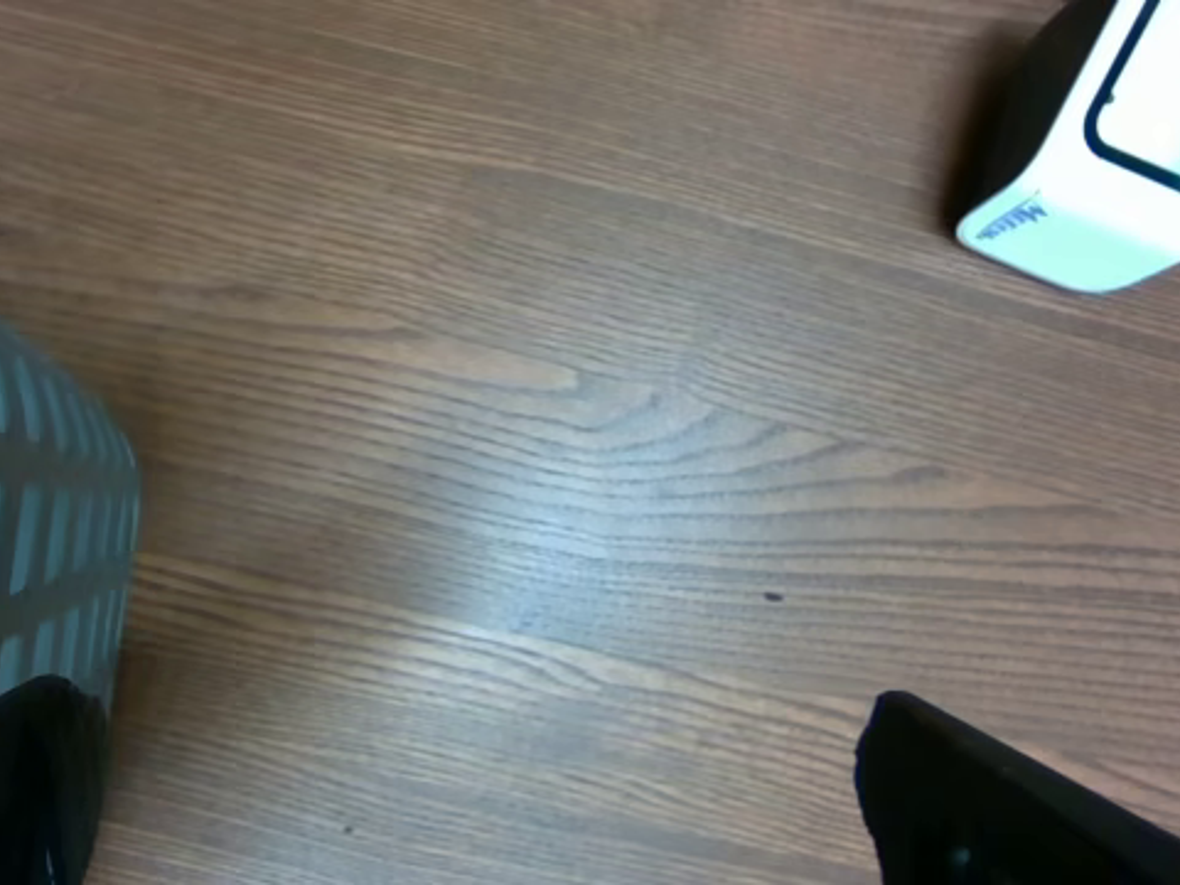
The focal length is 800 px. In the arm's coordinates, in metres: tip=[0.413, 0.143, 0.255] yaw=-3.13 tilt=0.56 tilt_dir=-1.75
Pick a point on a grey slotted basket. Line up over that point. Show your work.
Grey slotted basket: pixel (43, 507)
Spot straight below the gripper: (402, 579)
Gap right in the picture ≈ -0.100 m
Gap up in the picture ≈ 0.028 m
Picture right, in the arm's axes = (cos(yaw), sin(yaw)) = (cos(-3.13), sin(-3.13)) = (-1.000, -0.012)
Picture up, in the arm's axes = (-sin(yaw), cos(yaw)) = (0.012, -1.000)
Move = gap right × picture right + gap up × picture up = -0.100 × (-1.000, -0.012) + 0.028 × (0.012, -1.000) = (0.100, -0.027) m
Goal = tip + move = (0.413, 0.143) + (0.100, -0.027) = (0.513, 0.116) m
Distance to move = √(0.100² + (-0.027)²) = 0.104 m
Lined up before moving (within 0.02 m)? 0.104 ≥ 0.02, so no
